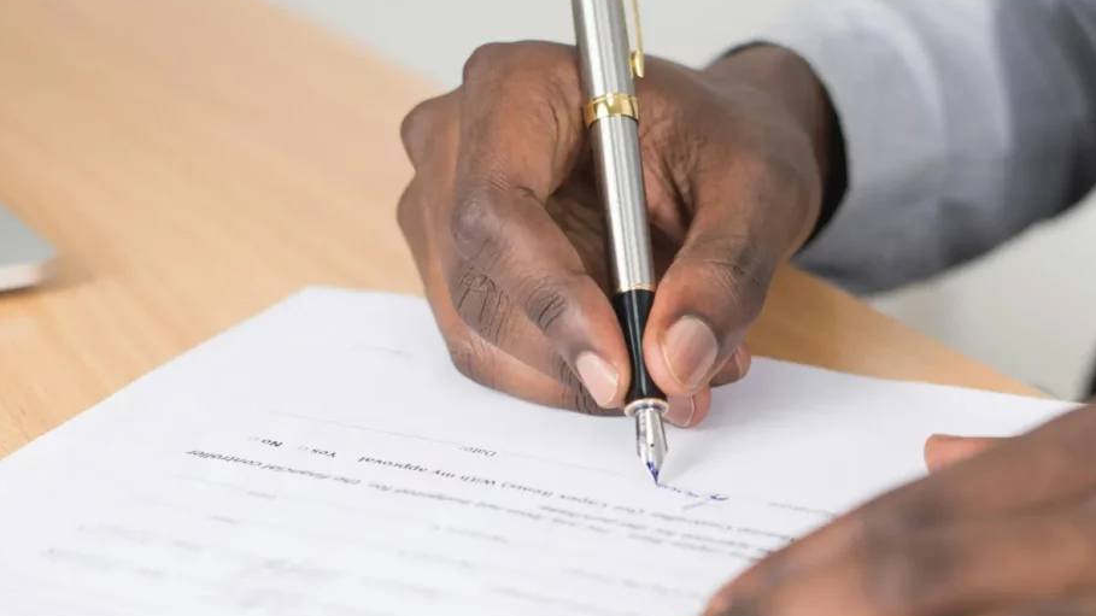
Question: How far does the black pen grip near 634,341 lie from the point of view of this shot?
A. 48.1 centimetres B. 31.4 centimetres C. 73.6 centimetres
Answer: B

Question: What is the real-world size of the black pen grip near 634,341 at its longest?
A. 14.3 centimetres B. 7.6 centimetres C. 2.1 centimetres D. 4.0 centimetres
Answer: C

